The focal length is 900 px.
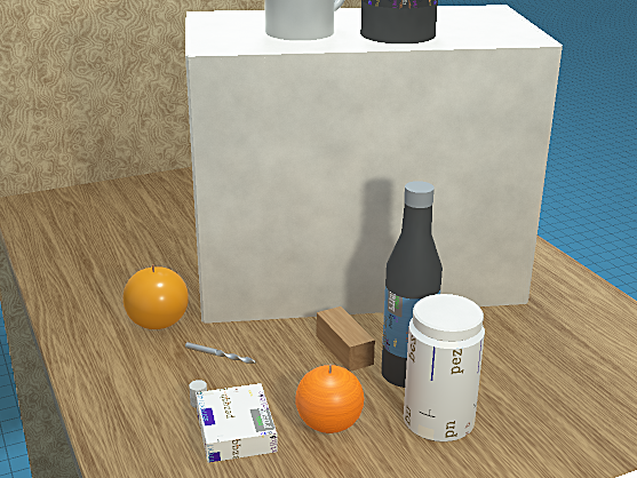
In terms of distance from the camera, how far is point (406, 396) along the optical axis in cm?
92.4

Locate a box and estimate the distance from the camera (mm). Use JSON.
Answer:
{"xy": [236, 422], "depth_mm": 907}

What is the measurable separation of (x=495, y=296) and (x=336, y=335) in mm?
240

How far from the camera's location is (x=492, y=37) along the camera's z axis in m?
1.049

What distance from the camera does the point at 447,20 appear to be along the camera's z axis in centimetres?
112.3

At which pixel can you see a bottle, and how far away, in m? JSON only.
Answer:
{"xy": [408, 278], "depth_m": 0.941}

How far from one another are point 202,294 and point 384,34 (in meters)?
0.377

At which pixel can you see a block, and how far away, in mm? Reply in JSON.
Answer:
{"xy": [345, 339], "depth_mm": 1029}

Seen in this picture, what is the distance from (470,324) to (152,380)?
372 millimetres

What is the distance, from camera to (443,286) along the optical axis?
3.736 feet

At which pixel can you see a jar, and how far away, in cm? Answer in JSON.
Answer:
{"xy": [443, 367], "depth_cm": 87.3}

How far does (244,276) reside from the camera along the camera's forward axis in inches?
43.16

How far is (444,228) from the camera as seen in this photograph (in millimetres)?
1101

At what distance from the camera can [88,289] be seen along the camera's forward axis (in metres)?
1.190

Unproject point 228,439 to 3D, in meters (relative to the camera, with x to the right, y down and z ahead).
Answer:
(-0.089, 0.197, 0.883)

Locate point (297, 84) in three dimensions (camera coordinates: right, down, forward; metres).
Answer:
(-0.023, -0.171, 0.996)

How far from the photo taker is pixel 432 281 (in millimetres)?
948

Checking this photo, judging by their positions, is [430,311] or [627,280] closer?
[430,311]

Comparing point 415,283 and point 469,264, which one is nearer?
point 415,283

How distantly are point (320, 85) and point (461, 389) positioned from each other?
365mm
